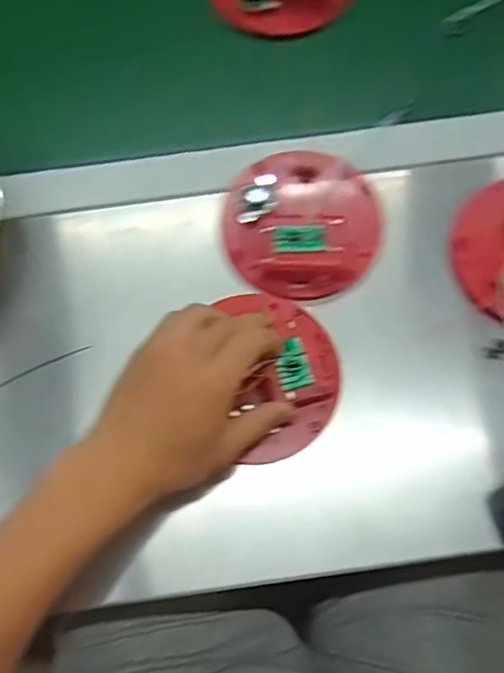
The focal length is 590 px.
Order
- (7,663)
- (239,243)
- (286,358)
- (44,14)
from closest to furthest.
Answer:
(7,663) → (286,358) → (239,243) → (44,14)

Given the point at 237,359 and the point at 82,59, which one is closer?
the point at 237,359

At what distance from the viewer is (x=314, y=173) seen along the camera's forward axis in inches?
18.95

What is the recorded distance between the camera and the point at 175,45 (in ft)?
1.94

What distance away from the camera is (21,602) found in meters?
0.32

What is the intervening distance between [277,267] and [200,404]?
0.14m

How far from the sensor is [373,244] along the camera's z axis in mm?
464

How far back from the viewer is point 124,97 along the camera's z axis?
1.985 ft

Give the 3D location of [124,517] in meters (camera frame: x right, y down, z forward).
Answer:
(-0.078, 0.110, 0.341)

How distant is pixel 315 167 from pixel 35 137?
0.30m

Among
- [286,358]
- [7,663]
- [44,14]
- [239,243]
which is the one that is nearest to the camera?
[7,663]

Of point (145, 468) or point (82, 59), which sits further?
point (82, 59)

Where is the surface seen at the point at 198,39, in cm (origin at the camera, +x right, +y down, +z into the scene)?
(-5.2, -27.5, 59.0)

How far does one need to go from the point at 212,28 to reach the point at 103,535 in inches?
18.71

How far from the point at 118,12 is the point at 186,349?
0.40 m

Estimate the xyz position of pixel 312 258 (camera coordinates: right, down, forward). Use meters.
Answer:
(0.043, -0.054, 0.440)

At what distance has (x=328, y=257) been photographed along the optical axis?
1.448ft

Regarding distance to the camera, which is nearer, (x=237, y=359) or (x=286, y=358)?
(x=237, y=359)

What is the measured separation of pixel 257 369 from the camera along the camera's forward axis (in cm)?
40.1

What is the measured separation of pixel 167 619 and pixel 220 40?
0.53m

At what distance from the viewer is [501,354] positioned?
0.43m

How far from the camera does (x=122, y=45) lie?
590 millimetres

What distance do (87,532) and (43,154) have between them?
42.0 centimetres
